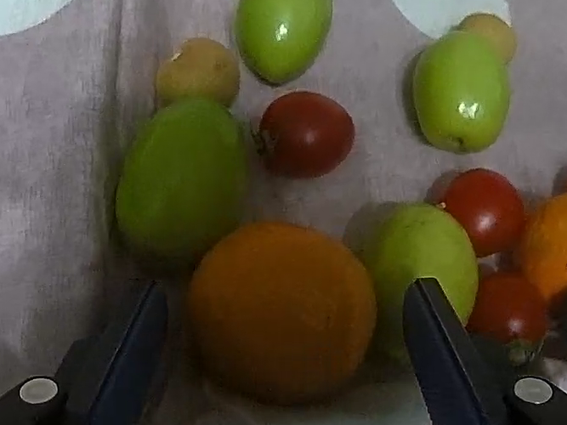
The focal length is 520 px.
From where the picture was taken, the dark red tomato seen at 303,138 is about 6 inches away.
